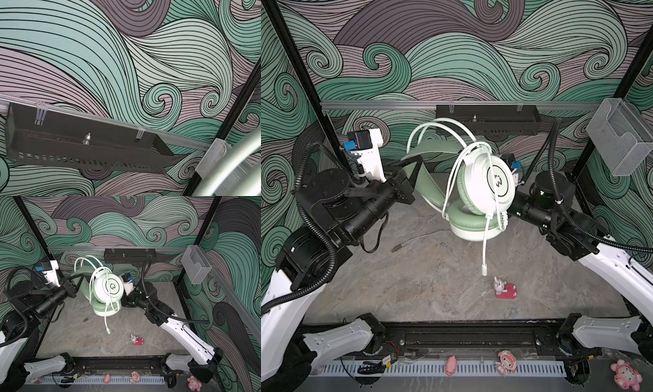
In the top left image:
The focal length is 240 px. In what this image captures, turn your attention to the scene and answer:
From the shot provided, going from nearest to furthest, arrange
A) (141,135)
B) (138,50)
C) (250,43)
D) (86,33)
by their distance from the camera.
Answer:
(86,33), (138,50), (141,135), (250,43)

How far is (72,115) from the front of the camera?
0.619 m

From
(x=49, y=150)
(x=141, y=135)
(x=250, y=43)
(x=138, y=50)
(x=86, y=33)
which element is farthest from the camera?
(x=250, y=43)

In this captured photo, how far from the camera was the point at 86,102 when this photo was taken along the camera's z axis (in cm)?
66.3

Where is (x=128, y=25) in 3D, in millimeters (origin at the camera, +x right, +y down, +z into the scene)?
(1, -159, 629)

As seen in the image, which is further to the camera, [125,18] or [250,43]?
[250,43]

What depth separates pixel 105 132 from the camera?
0.672m

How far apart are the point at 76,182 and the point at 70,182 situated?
0.018 meters

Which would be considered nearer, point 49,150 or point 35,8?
point 49,150

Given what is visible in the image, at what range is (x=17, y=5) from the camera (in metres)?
0.534

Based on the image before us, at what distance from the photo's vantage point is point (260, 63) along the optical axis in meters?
0.849

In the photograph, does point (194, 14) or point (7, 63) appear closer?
point (7, 63)

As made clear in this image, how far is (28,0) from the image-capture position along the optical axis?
0.538 m

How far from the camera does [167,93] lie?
0.756m

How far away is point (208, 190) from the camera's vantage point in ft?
0.260

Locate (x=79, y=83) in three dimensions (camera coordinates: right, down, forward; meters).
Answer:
(-0.122, -0.026, 0.637)

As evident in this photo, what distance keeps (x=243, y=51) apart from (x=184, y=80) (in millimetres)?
242

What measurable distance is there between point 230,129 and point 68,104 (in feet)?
2.028

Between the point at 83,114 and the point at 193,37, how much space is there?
14.81 inches

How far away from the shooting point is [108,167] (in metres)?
0.570

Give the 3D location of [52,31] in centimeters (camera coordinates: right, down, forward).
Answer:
(-16.0, -12.4, 57.4)

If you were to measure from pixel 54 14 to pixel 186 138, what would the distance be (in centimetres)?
54.2

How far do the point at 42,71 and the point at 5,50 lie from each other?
75 mm
